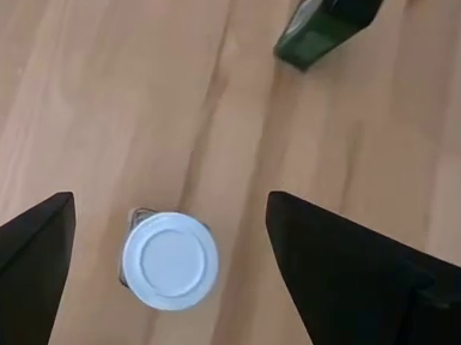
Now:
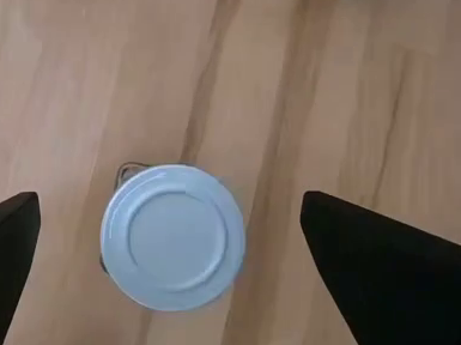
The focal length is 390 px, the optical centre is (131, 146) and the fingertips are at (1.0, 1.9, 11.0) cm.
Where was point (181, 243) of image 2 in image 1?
[176, 264]
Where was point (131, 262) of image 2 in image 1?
[142, 276]
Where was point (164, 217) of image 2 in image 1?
[165, 247]
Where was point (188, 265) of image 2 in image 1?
[181, 278]
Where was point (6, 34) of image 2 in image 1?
[47, 102]
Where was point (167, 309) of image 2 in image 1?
[167, 309]
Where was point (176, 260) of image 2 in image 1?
[173, 275]
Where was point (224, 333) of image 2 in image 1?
[213, 341]
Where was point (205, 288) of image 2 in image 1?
[193, 294]
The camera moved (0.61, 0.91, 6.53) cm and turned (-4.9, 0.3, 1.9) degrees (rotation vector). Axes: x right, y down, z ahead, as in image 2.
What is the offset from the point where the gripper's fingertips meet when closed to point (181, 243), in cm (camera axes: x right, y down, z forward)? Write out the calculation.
Same point in image 1: (176, 264)
Lens distortion: small
Without the rotation = (176, 264) rotated by (4.9, -0.3, -1.9) degrees = (176, 227)
Parallax in y = 227 - 243 = -16 px
Pixels from centre = 227 - 146 = 81 px
Depth = (focal length * move down - pixels from centre * move ahead) / parallax = (390 * 0.91 - 81 * 6.53) / (-16) = (354.9 - 528.93) / (-16) = -174.03 / (-16) = 10.9 cm
Right of the camera = (x - centre x) * depth / focal length = (181 - 131) * 10.9 / 390 = 1.4 cm
Down from the camera = (y - centre y) * depth / focal length = (243 - 146) * 10.9 / 390 = 2.7 cm
From the fingertips = (right, down, depth) - fingertips = (1.4, 2.7, 10.9) - (1.0, 1.9, 11.0) = (0.4, 0.8, -0.1) cm
Between the fingers? yes
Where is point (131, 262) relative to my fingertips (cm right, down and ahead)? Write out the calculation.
Same point in image 1: (142, 276)
Lens distortion: small
Without the rotation = (142, 276) rotated by (4.9, -0.3, -1.9) degrees = (143, 239)
Parallax in y = 239 - 262 = -23 px
Pixels from centre = 239 - 146 = 93 px
Depth = (focal length * move down - pixels from centre * move ahead) / parallax = (390 * 0.91 - 93 * 6.53) / (-23) = (354.9 - 607.29) / (-23) = -252.39 / (-23) = 11.0 cm
Right of the camera = (x - centre x) * depth / focal length = (131 - 131) * 11.0 / 390 = 0.0 cm
Down from the camera = (y - centre y) * depth / focal length = (262 - 146) * 11.0 / 390 = 3.3 cm
From the fingertips = (right, down, depth) - fingertips = (0.0, 3.3, 11.0) - (1.0, 1.9, 11.0) = (-1.0, 1.4, 0.0) cm
Between the fingers? maybe
